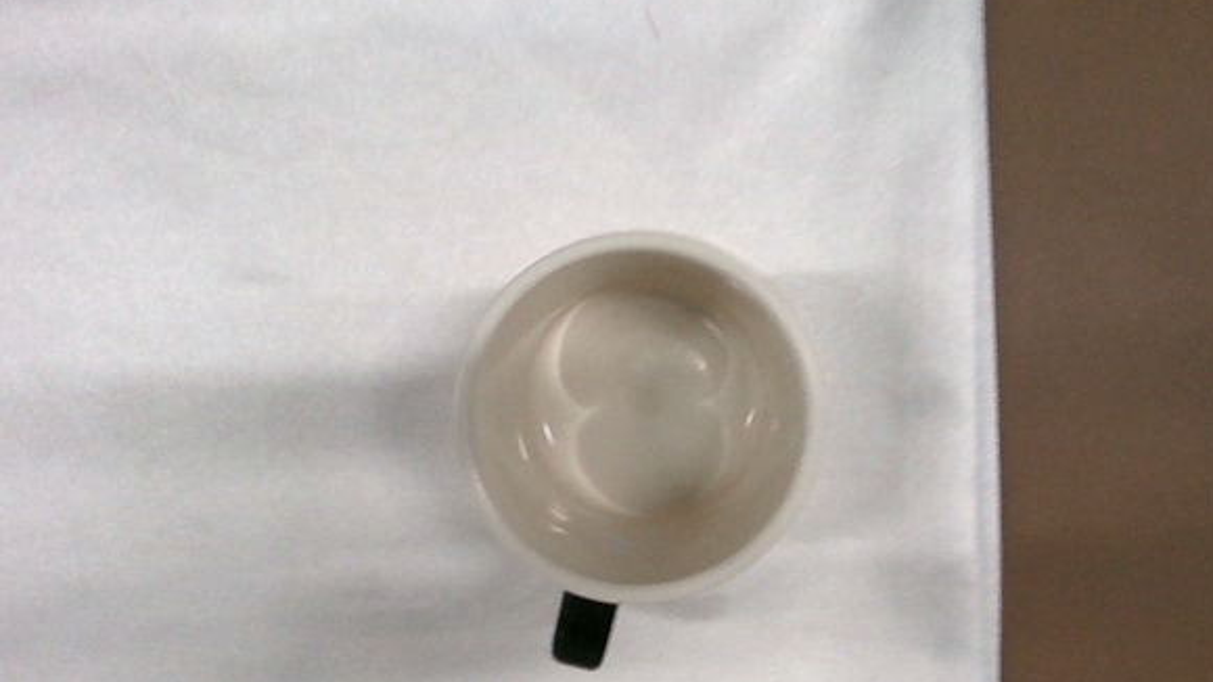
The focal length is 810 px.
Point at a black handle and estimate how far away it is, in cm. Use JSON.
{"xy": [582, 630], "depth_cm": 27.0}
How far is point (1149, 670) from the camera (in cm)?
30.3
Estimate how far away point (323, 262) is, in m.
0.287
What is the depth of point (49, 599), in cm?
29.1
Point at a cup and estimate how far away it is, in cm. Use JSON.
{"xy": [634, 402], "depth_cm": 29.0}
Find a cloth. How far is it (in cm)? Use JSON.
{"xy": [289, 141], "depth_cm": 28.4}
